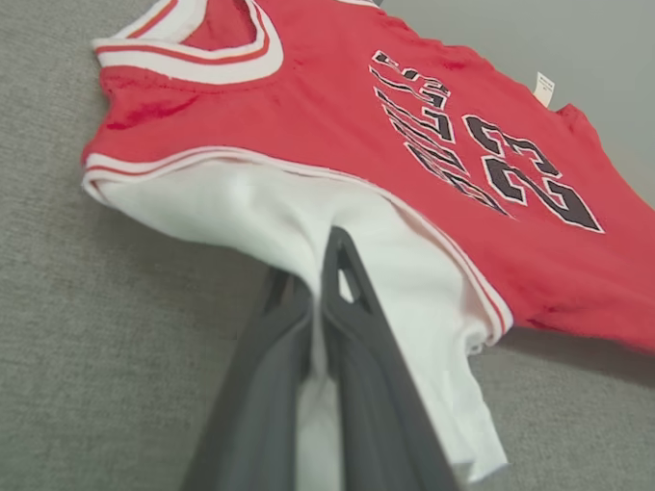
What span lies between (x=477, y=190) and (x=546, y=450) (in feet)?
0.44

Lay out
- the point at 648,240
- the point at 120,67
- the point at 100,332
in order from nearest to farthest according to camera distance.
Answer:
the point at 100,332 → the point at 120,67 → the point at 648,240

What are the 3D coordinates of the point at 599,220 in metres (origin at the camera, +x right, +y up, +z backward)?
(0.188, 0.017, -0.324)

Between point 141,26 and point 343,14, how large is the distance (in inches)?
6.78

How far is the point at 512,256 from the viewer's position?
8.63 inches

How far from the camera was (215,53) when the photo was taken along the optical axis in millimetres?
217

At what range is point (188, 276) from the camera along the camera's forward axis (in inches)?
6.23

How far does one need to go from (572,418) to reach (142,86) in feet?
0.77

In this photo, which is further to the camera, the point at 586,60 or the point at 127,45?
the point at 586,60

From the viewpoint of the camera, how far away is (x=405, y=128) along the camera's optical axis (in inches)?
10.51

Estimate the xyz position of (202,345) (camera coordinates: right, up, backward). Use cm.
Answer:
(-3.9, -3.1, -15.0)

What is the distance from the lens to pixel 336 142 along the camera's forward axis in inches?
8.63

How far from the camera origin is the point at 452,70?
380 mm

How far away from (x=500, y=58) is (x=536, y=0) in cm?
10.3

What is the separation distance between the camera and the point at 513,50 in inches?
30.31

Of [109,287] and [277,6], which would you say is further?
[277,6]

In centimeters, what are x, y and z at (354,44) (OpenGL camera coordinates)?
(1.8, 13.4, -30.7)

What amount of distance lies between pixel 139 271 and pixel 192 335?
2.7 cm

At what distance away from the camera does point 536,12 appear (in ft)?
2.36

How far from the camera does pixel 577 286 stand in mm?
225

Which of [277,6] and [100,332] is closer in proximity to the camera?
[100,332]

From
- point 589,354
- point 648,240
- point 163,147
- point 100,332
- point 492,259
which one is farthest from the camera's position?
point 648,240

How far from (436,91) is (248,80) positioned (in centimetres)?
16.5
